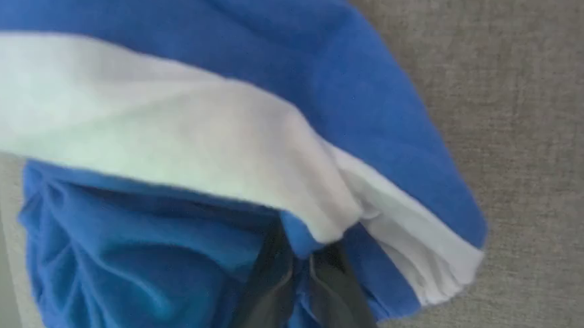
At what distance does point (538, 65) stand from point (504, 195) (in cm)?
4.4

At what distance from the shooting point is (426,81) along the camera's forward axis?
0.365ft

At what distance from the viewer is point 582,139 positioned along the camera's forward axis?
99 millimetres

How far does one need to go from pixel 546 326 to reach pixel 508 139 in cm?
6.9

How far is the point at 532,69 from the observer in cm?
10.2

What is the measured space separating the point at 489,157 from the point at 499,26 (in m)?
0.042

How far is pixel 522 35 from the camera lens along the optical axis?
10.3 centimetres

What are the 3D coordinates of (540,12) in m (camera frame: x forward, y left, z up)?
(0.101, -0.079, 0.049)

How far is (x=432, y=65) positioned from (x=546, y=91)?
1.48 inches

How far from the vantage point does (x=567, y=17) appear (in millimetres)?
99

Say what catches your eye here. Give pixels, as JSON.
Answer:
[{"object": "garment", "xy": [290, 31]}]

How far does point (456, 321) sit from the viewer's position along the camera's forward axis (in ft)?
0.366

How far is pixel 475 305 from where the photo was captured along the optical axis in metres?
0.109

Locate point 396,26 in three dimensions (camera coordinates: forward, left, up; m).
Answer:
(0.113, -0.036, 0.047)

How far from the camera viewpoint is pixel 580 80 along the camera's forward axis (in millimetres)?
98
